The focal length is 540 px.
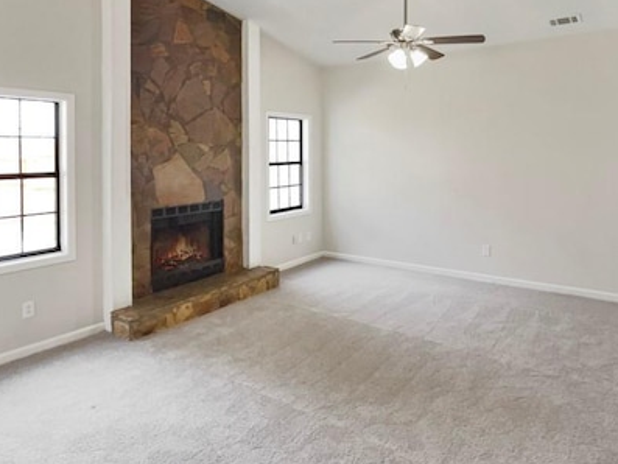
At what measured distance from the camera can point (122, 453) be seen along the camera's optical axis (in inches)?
112

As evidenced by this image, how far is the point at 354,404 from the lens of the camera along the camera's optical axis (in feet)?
11.1

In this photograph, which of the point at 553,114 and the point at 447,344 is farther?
the point at 553,114

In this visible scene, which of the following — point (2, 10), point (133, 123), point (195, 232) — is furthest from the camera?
point (195, 232)

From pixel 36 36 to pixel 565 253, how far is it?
5.61m

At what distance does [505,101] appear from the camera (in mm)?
6333

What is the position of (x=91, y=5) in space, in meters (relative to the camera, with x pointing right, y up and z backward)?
(-1.78, 1.85, -4.55)

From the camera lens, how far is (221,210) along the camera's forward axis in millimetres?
6223

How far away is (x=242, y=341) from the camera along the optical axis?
179 inches

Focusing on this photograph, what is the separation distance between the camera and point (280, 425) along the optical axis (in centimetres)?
311

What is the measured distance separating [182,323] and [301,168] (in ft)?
11.4

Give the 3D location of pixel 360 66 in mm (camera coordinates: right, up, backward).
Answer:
(714, 2264, -7444)

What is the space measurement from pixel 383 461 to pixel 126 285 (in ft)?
10.3

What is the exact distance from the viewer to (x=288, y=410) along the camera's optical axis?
3312mm

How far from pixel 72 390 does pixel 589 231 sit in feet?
17.5

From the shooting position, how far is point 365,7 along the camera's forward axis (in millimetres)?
5596

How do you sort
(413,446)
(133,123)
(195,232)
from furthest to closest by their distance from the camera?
(195,232) → (133,123) → (413,446)

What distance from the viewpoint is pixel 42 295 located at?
439cm

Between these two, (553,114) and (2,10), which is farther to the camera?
(553,114)

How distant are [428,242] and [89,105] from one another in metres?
4.42

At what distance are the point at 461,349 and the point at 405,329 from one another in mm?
641

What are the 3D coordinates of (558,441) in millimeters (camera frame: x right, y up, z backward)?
(1390, -1169, -2889)

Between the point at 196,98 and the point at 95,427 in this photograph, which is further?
the point at 196,98
